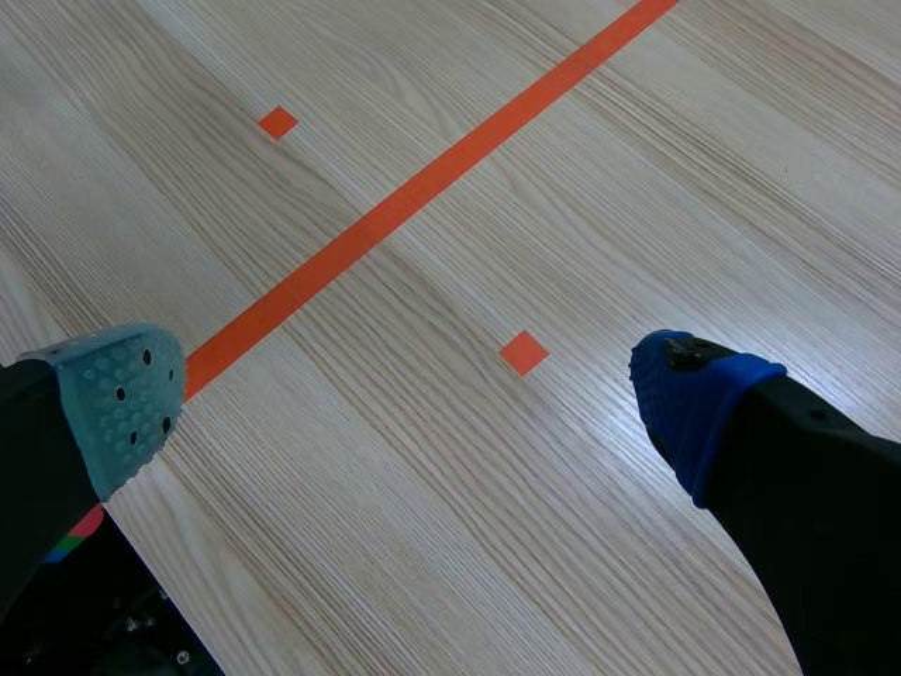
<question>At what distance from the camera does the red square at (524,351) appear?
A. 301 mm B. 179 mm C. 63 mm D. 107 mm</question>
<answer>A</answer>
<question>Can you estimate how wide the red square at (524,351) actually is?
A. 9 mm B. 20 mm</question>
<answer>B</answer>
